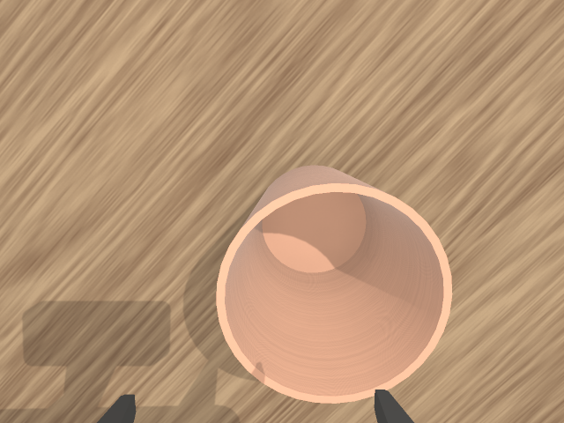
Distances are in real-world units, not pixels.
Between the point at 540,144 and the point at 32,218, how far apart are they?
0.843 ft

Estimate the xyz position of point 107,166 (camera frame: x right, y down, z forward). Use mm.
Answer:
(-86, -22, 303)

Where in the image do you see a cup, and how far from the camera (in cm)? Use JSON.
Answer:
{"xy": [332, 288], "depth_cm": 29.8}

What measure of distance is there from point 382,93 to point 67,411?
24.0 cm

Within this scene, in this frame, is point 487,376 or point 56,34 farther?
point 487,376

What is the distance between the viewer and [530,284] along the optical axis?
325mm

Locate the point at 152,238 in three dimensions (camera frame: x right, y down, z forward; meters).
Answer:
(-0.066, 0.014, 0.313)

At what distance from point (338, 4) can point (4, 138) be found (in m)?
0.173

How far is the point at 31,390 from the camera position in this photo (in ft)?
1.094

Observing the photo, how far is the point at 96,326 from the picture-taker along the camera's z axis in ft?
1.065

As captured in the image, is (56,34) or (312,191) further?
(56,34)

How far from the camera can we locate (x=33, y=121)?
0.296 m

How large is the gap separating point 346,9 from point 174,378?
21.1 centimetres

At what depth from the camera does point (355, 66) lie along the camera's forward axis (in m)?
0.293

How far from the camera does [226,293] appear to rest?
8.56 inches

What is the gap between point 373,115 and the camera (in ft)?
0.983

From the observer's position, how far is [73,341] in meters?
0.326
